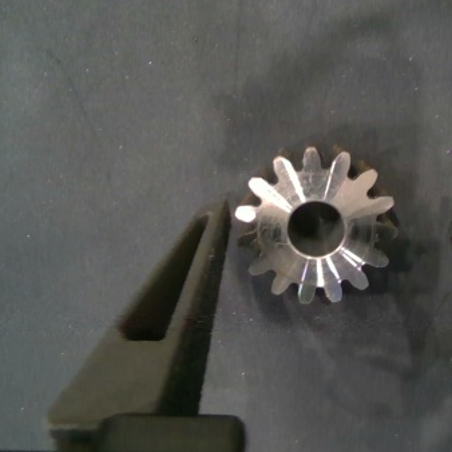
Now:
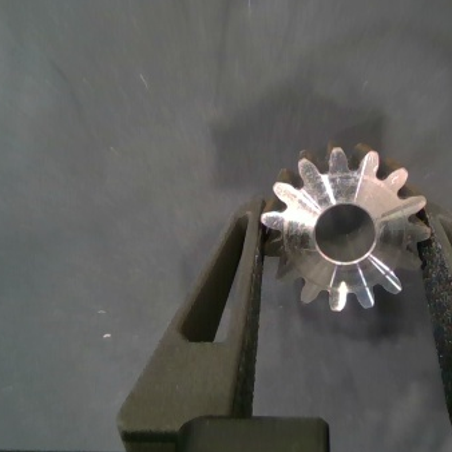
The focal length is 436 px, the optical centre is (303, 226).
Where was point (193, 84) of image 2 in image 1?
[207, 66]
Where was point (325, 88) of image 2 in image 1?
[363, 65]
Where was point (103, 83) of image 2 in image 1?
[105, 69]
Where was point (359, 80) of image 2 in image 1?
[402, 54]
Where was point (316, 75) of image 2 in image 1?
[351, 49]
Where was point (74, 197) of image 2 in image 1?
[79, 200]
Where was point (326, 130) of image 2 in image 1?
[365, 115]
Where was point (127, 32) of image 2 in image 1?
[130, 8]
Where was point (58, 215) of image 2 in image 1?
[63, 222]
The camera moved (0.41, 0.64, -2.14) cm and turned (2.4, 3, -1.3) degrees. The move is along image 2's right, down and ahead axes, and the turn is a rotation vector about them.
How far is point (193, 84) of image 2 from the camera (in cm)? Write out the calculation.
Match in image 1: (207, 66)
Lens distortion: small
Without the rotation = (207, 66) rotated by (-2.4, -3, 1.3) degrees = (188, 82)
Shift in x = 188 − 193 = -5 px, too small to triangulate
Estimated depth ≈ 15.0 cm
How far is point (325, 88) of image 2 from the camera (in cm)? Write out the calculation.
Match in image 1: (363, 65)
Lens distortion: small
Without the rotation = (363, 65) rotated by (-2.4, -3, 1.3) degrees = (343, 87)
Shift in x = 343 − 325 = 18 px
Pixels from centre = 343 − 303 = 40 px
Depth = (focal length × move right − pixels from centre × move ahead) / shift = (436 × 0.41 − 40 × (-2.14)) / 18 = (178.76 − (-85.6)) / 18 = 264.36 / 18 = 14.7 cm
